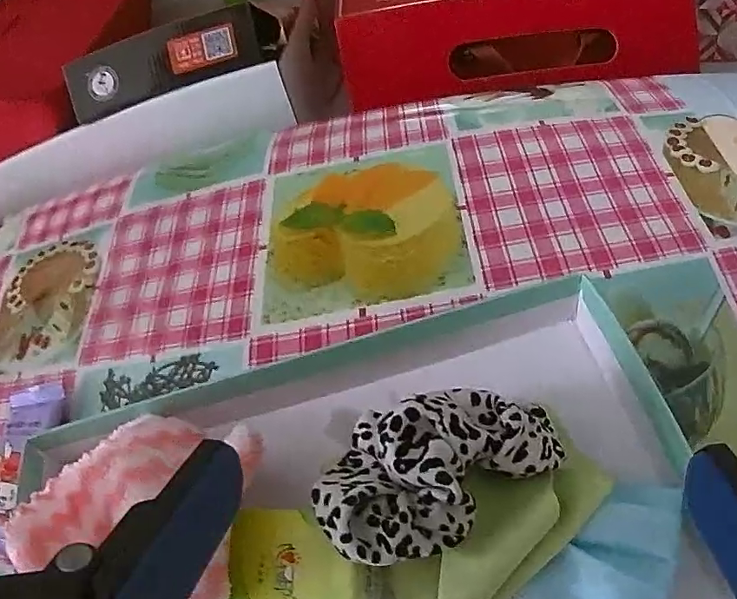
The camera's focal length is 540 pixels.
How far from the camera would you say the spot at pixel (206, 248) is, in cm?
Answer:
31.6 centimetres.
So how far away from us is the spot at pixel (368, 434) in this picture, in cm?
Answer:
It's about 17.1 centimetres away.
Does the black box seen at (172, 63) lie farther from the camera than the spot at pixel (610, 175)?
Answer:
yes
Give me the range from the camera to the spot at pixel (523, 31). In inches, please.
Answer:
It's about 15.3 inches away.
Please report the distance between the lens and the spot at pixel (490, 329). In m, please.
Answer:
Around 0.223 metres.
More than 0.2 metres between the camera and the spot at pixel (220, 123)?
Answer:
yes
